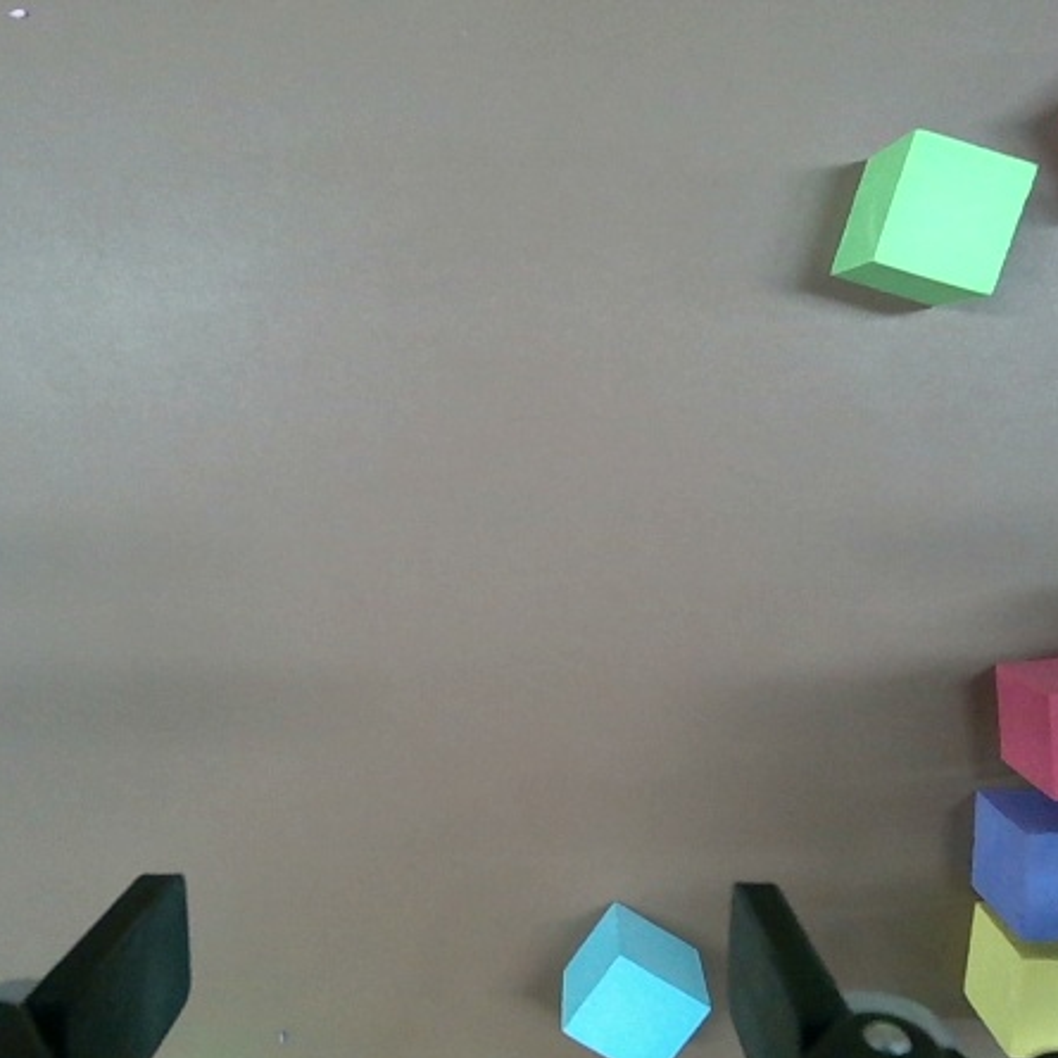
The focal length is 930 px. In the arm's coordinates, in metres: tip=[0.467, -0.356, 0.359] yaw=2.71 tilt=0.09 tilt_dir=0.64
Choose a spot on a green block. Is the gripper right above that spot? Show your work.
Green block: at (942, 200)
Spot straight below the gripper: (528, 582)
Error right in the image ≈ 0.198 m
Error up in the image ≈ 0.188 m
Image right, in the arm's axes = (cos(yaw), sin(yaw)) = (cos(2.71), sin(2.71)) = (-0.908, 0.418)
Image up, in the arm's axes = (-sin(yaw), cos(yaw)) = (-0.418, -0.908)
Move = error right × image right + error up × image up = 0.198 × (-0.908, 0.418) + 0.188 × (-0.418, -0.908) = (-0.258, -0.088) m
Target = tip + move = (0.467, -0.356) + (-0.258, -0.088) = (0.209, -0.444) m
Length of the move = √((-0.258)² + (-0.088)²) = 0.273 m
Lined up (within 0.02 m)? 0.273 ≥ 0.02, so no
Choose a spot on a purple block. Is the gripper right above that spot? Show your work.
Purple block: at (1052, 866)
Spot straight below the gripper: (528, 582)
Error right in the image ≈ 0.275 m
Error up in the image ≈ -0.146 m
Image right, in the arm's axes = (cos(yaw), sin(yaw)) = (cos(2.71), sin(2.71)) = (-0.908, 0.418)
Image up, in the arm's axes = (-sin(yaw), cos(yaw)) = (-0.418, -0.908)
Move = error right × image right + error up × image up = 0.275 × (-0.908, 0.418) + (-0.146) × (-0.418, -0.908) = (-0.189, 0.248) m
Target = tip + move = (0.467, -0.356) + (-0.189, 0.248) = (0.278, -0.108) m
Length of the move = √((-0.189)² + 0.248²) = 0.312 m
Lined up (within 0.02 m)? 0.312 ≥ 0.02, so no
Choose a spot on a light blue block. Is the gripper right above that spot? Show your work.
Light blue block: at (635, 985)
Spot straight below the gripper: (528, 582)
Error right in the image ≈ 0.057 m
Error up in the image ≈ -0.218 m
Image right, in the arm's axes = (cos(yaw), sin(yaw)) = (cos(2.71), sin(2.71)) = (-0.908, 0.418)
Image up, in the arm's axes = (-sin(yaw), cos(yaw)) = (-0.418, -0.908)
Move = error right × image right + error up × image up = 0.057 × (-0.908, 0.418) + (-0.218) × (-0.418, -0.908) = (0.039, 0.222) m
Target = tip + move = (0.467, -0.356) + (0.039, 0.222) = (0.506, -0.134) m
Length of the move = √(0.039² + 0.222²) = 0.225 m
Lined up (within 0.02 m)? 0.225 ≥ 0.02, so no
